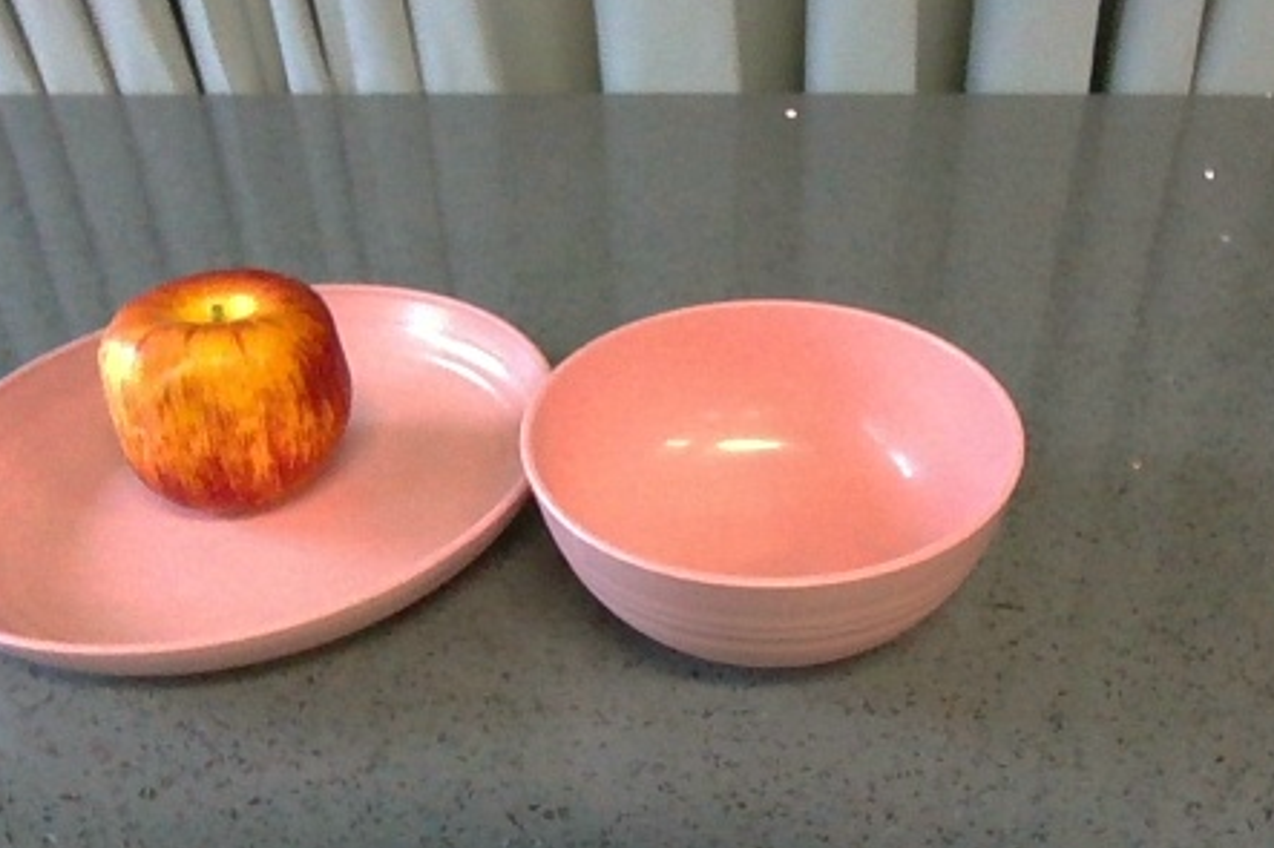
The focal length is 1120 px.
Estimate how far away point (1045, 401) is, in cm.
42.0
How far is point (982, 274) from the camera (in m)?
0.502
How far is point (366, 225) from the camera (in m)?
0.754
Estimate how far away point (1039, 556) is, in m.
0.345
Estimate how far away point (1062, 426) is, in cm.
40.3
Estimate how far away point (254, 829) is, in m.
0.264
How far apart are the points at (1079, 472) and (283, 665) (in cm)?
25.8
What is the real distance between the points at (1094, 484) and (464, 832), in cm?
23.2
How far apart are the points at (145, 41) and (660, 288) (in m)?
0.424
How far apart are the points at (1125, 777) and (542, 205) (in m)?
0.405
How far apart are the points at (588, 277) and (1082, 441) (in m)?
0.227
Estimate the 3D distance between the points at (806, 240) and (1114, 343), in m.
0.165
